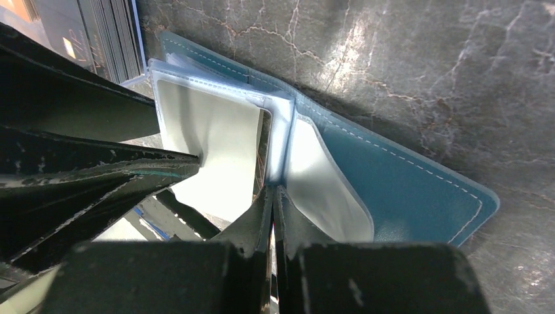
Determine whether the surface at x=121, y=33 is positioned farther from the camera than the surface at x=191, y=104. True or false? True
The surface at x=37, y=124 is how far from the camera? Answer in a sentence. Measured from the camera, the surface at x=37, y=124 is 0.113 metres away.
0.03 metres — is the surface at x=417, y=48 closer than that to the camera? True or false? False
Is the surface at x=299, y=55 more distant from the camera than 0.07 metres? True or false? True
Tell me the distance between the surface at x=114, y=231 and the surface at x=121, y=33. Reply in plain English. Straight-line distance, the surface at x=114, y=231 to the surface at x=121, y=33: 0.419 metres.
